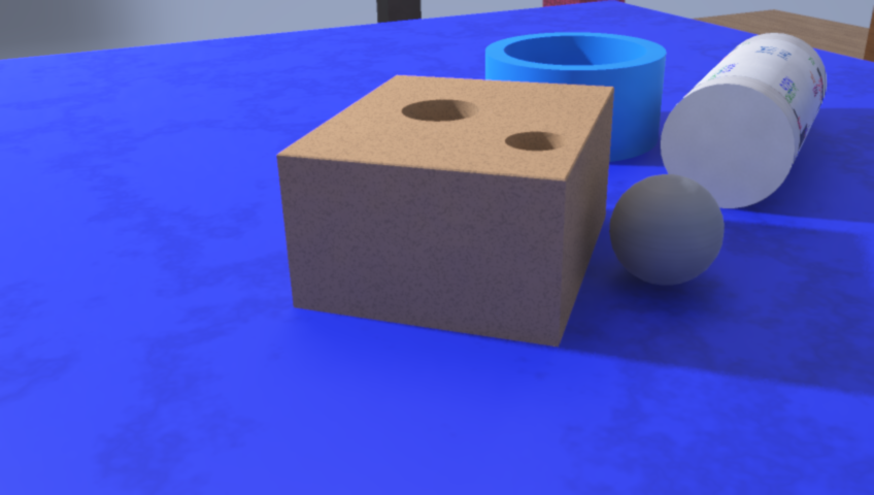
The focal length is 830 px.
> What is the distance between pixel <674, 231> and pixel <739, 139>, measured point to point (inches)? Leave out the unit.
3.8
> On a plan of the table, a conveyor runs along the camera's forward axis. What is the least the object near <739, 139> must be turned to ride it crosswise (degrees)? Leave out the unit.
61
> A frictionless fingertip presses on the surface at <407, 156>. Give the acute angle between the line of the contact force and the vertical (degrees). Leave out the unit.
0
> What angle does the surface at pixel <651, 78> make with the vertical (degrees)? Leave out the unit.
0
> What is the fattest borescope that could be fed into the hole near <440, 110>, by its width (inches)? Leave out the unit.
1.2
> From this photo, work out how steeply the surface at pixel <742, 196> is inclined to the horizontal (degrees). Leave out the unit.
90
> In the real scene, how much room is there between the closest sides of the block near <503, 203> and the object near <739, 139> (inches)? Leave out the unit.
1.3
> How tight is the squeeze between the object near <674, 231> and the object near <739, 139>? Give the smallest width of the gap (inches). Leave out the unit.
2.3
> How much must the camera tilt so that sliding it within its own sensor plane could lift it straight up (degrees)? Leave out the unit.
25
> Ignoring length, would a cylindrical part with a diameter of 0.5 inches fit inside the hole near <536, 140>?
yes
